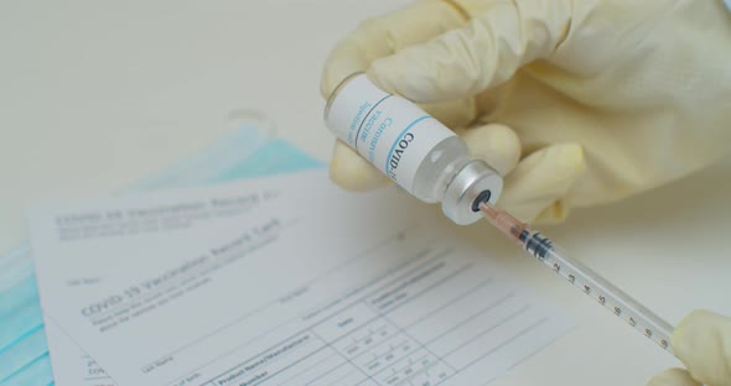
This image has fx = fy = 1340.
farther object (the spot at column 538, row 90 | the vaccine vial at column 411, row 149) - The spot at column 538, row 90.
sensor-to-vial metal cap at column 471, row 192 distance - 380 mm.
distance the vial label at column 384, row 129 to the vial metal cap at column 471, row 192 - 31 mm.
